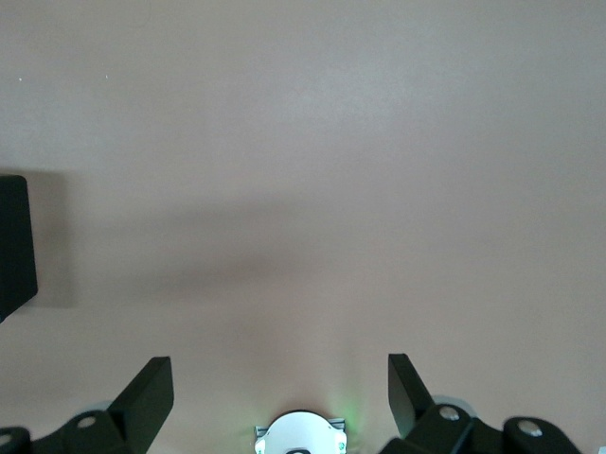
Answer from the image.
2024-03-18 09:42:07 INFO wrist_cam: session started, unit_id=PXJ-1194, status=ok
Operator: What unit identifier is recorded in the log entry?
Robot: The unit identifier recorded in the log entry is PXJ-1194.
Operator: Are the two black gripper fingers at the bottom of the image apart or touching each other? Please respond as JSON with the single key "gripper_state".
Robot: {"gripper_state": "apart"}
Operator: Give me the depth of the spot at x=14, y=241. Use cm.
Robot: 60.6
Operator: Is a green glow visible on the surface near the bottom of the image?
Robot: Yes, a faint green glow is visible on the surface there.
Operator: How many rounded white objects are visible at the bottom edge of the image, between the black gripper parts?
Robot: One object
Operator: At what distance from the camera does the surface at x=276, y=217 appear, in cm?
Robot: 64.7
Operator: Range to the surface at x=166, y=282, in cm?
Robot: 67.4
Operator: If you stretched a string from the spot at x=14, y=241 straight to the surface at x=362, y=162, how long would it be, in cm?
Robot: 59.8
